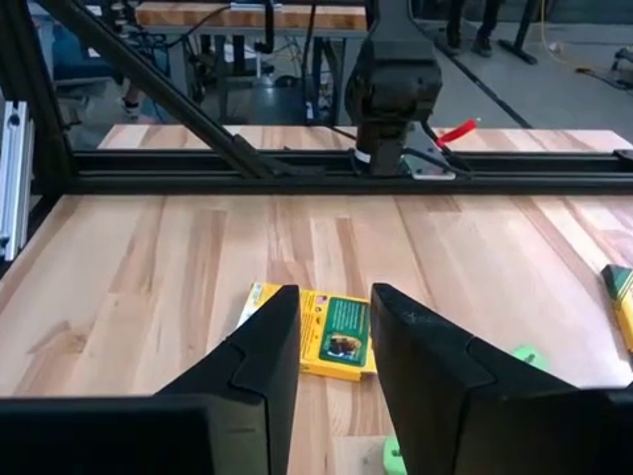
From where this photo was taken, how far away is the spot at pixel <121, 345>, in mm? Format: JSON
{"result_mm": 311}
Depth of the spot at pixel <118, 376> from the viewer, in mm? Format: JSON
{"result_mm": 291}
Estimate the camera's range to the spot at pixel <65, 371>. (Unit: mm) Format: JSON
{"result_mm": 291}
